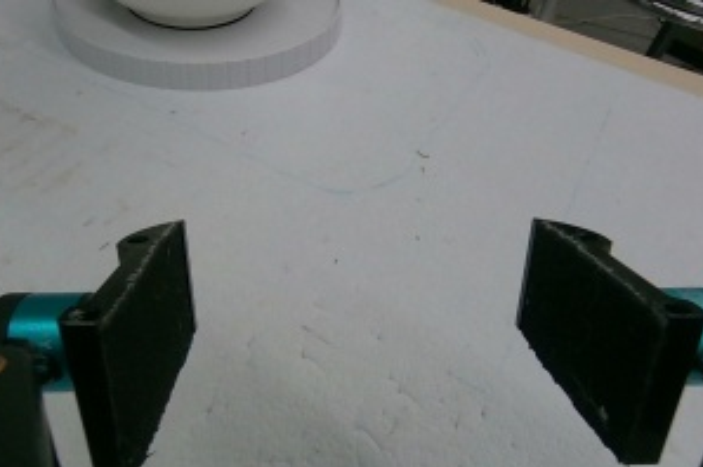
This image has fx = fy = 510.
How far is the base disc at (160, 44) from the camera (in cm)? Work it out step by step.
Physical span ≈ 14.7 cm
Endpoints: (62, 44), (333, 44)
Apparent span = 333 - 62 = 271 px
Depth = focal length · physical span / apparent span = 510 · 14.7 / 271 = 27.7 cm
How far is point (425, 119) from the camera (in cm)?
25.8
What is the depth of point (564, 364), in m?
0.10
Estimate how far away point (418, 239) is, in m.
0.21
